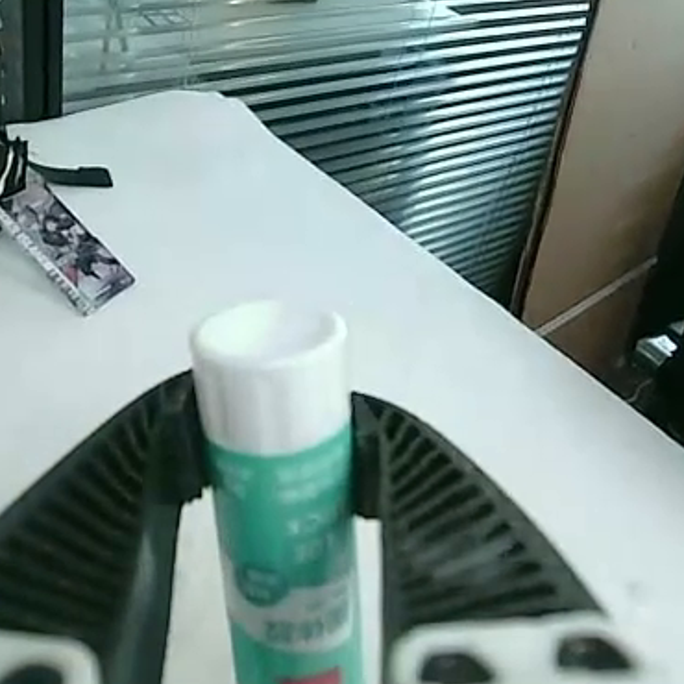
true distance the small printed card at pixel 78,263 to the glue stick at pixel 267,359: 18.1 inches
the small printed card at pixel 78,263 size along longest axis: 3.8 inches
